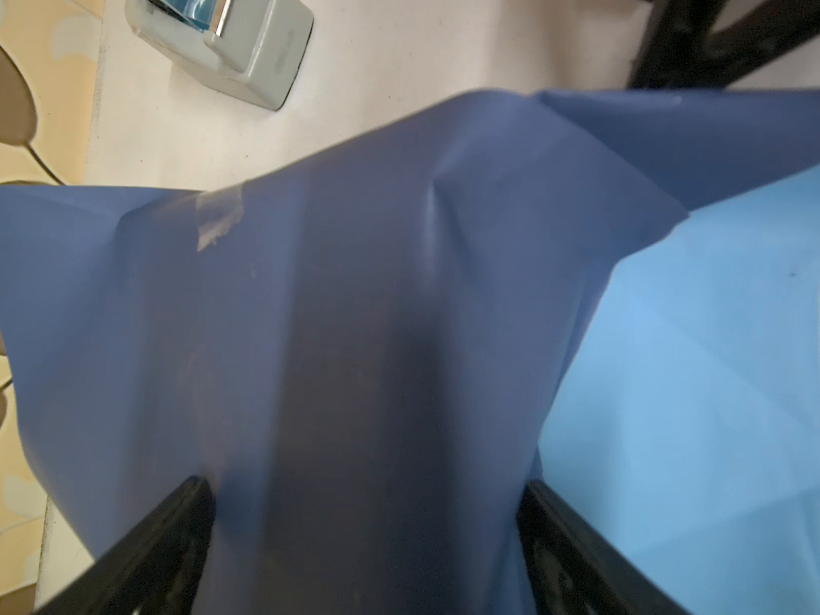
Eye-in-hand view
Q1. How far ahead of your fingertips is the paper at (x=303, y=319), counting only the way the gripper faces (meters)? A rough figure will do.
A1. 0.01

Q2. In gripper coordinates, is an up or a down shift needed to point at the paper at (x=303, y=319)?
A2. up

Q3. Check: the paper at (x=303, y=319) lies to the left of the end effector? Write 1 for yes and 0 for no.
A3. 1

